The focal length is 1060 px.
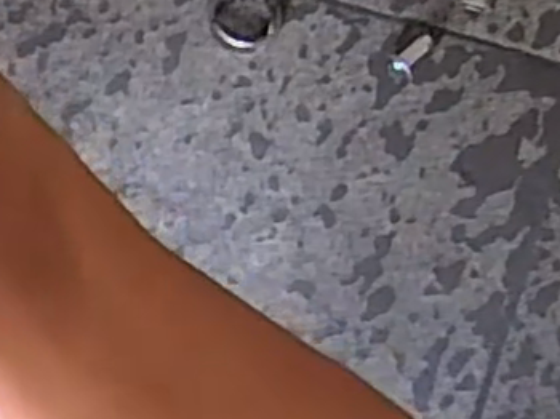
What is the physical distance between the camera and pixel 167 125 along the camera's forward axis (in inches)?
16.68

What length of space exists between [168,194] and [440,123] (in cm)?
11.2

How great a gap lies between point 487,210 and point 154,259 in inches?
7.42

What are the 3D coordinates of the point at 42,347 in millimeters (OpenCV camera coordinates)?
(-55, 32, 242)

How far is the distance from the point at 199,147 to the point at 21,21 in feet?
0.295

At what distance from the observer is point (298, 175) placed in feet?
1.379

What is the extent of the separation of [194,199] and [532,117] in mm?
136

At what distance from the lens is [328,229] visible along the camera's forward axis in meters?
0.420

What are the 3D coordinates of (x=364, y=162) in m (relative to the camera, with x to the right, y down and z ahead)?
(0.033, -0.019, 0.417)

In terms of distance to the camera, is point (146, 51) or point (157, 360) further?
point (146, 51)

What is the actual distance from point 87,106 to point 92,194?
0.554 feet

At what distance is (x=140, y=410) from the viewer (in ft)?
0.783

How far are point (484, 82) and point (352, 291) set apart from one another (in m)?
0.096

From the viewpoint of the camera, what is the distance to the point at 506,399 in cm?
41.7

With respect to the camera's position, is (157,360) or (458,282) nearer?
(157,360)

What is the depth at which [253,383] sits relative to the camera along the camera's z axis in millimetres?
247

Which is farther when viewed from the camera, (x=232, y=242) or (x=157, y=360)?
(x=232, y=242)

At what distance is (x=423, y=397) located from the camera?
42.2cm

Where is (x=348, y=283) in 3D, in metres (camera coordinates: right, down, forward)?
(0.027, 0.029, 0.420)

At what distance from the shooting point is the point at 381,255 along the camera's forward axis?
41.8cm

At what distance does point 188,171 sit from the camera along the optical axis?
42.4 cm
